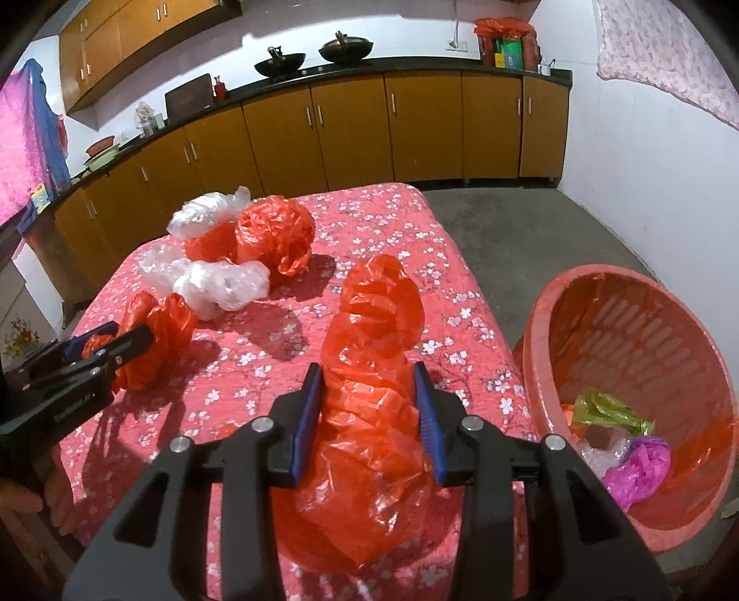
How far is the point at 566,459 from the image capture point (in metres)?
0.055

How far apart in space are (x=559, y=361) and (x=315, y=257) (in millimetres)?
301

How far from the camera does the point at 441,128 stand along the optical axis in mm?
1288

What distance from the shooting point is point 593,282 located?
21.6cm

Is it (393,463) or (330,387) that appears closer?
(393,463)

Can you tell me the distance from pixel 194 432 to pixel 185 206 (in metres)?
0.186

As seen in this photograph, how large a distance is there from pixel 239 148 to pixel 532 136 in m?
1.685

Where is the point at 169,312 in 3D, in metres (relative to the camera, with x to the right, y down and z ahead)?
(-0.142, 0.008, 0.167)

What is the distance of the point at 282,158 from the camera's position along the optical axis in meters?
1.359

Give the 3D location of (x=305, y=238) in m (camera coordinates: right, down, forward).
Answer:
(-0.052, -0.052, 0.230)

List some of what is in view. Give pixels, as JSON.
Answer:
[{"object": "red plastic basket", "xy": [656, 324]}]

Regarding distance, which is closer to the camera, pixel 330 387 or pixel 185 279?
pixel 330 387

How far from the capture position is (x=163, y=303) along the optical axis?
0.550ft

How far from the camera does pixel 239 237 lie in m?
0.218

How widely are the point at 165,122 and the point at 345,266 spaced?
228.4 cm

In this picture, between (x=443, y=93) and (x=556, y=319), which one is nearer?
(x=556, y=319)

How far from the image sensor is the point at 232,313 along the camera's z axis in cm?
23.5

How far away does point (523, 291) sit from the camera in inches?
35.32
